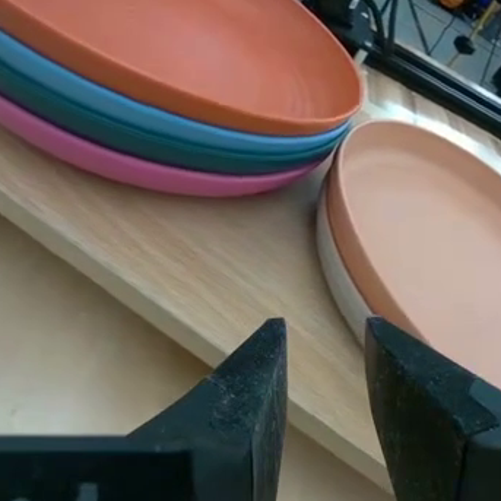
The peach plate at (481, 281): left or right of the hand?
right
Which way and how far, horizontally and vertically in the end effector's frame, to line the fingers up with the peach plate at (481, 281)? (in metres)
right 0.093, down 0.049
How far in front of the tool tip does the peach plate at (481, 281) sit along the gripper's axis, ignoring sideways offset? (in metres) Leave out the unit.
0.139
